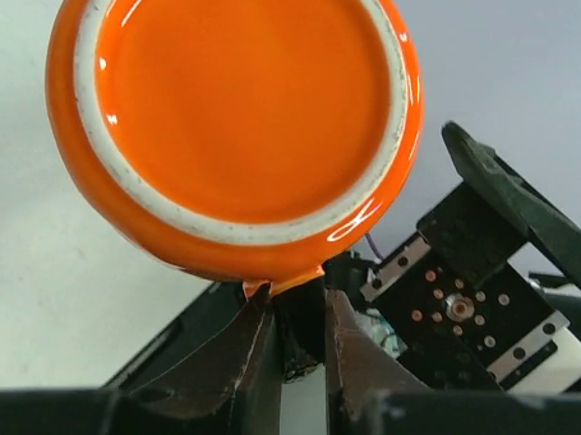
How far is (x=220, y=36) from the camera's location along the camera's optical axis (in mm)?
122

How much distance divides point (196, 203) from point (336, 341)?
0.145 feet

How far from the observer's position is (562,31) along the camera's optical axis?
2.192 feet

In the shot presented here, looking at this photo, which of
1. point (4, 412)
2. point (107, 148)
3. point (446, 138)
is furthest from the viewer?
point (446, 138)

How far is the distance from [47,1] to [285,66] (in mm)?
348

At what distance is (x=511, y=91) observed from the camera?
734 millimetres

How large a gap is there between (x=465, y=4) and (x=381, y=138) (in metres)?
0.693

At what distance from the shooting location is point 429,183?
87.0cm

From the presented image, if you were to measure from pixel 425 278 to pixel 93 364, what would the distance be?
1.048 feet

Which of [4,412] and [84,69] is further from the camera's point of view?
[84,69]

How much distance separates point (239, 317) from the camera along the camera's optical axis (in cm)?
11.5

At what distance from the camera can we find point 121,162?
0.365 ft

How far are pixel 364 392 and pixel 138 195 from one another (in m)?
0.066

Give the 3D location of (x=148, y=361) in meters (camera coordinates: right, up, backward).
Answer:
(-0.144, -0.147, -0.512)

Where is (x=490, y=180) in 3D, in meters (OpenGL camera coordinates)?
(0.092, 0.017, -0.225)

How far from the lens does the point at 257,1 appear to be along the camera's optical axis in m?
0.123

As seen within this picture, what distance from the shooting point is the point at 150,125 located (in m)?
0.117

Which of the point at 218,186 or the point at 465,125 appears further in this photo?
the point at 465,125

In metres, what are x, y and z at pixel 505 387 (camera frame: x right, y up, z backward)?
(0.114, -0.090, -0.257)

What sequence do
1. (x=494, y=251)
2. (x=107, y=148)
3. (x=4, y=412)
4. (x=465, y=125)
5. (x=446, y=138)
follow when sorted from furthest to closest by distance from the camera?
(x=465, y=125) → (x=494, y=251) → (x=446, y=138) → (x=107, y=148) → (x=4, y=412)

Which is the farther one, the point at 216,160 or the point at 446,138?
the point at 446,138

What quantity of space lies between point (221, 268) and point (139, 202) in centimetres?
2.3

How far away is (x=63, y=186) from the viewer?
414 mm
